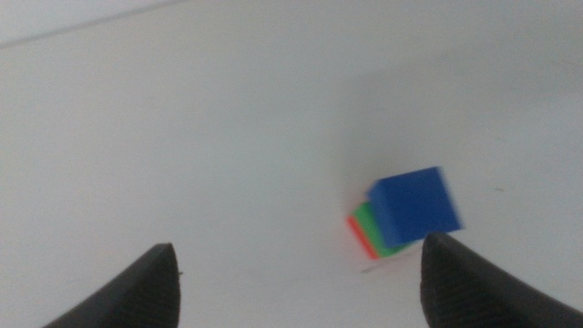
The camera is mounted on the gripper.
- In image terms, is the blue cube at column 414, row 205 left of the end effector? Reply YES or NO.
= NO.
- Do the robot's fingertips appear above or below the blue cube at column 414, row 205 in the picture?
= Below.
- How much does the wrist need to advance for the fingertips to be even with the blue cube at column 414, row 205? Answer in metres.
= 0.19
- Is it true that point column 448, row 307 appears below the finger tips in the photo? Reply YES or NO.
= YES.
